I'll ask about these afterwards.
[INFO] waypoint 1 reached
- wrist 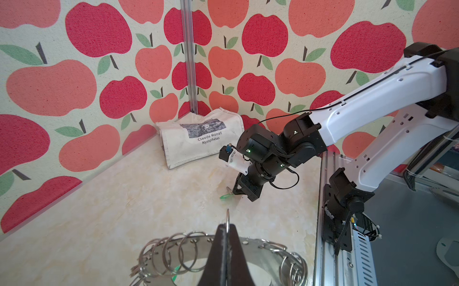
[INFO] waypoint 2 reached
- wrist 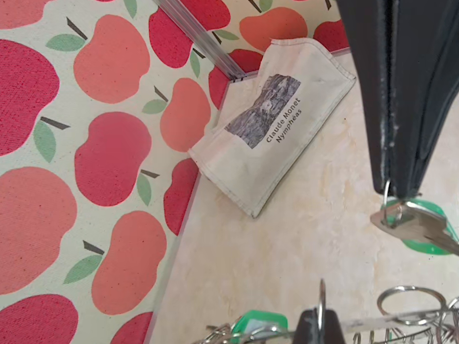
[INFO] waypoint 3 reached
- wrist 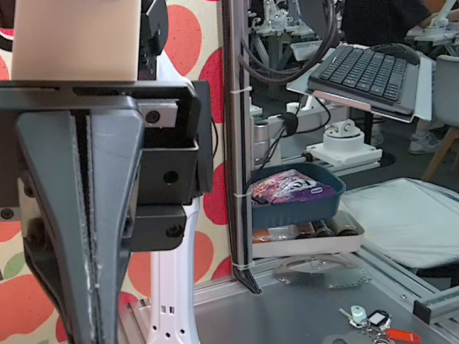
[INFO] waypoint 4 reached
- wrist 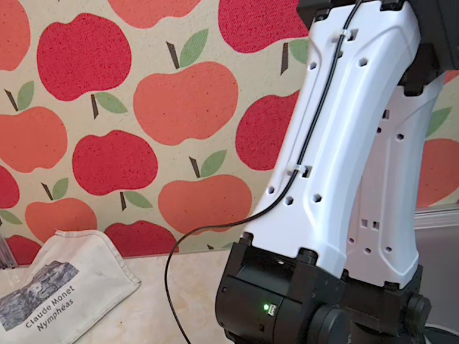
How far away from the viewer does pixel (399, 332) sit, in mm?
About 503 mm.
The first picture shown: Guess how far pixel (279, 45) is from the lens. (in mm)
About 626 mm.
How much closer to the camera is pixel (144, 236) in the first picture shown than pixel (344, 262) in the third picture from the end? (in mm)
105 mm.
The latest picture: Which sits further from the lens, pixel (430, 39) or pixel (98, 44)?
Pixel (98, 44).
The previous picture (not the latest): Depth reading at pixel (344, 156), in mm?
About 1432 mm.
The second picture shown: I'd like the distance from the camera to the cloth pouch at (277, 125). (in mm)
About 662 mm.
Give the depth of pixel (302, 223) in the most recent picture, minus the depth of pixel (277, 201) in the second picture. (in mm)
-368 mm.
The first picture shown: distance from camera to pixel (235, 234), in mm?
About 81 mm.
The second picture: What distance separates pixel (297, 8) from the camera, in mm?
About 739 mm.
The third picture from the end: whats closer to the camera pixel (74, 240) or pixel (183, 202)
Pixel (74, 240).
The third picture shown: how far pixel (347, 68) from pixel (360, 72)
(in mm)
About 20 mm.
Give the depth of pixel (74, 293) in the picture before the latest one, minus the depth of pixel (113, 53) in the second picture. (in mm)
-666 mm.
